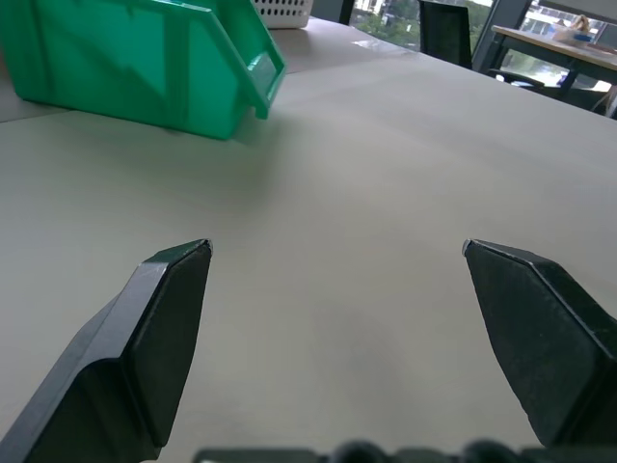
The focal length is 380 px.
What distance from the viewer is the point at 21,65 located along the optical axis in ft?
0.781

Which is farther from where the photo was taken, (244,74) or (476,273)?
(244,74)

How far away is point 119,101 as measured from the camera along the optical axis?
252 millimetres

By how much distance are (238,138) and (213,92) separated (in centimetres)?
4.2

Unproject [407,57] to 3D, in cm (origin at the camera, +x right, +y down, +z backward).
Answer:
(17.8, -31.8, -68.2)

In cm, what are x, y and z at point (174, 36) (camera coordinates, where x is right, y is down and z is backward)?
(-7.9, -11.6, -22.1)

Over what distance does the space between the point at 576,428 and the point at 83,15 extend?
28.4 cm

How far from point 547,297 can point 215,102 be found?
228 mm

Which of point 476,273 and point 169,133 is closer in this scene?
point 476,273

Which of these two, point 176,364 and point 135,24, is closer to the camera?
point 176,364

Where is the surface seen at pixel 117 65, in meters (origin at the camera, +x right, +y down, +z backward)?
(-0.120, -0.105, -0.235)

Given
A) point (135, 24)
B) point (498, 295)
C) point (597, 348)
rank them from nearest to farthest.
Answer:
point (597, 348) → point (498, 295) → point (135, 24)

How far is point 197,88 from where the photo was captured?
9.55 inches

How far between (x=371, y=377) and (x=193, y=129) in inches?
8.08

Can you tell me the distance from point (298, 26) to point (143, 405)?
698 mm

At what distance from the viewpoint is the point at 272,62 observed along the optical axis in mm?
313

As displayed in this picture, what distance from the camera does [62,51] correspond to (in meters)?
0.232

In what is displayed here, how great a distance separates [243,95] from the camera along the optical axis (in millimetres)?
254

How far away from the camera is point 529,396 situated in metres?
0.076

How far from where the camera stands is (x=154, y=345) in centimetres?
6.7

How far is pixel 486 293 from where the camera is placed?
0.095m

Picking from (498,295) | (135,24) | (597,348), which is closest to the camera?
(597,348)
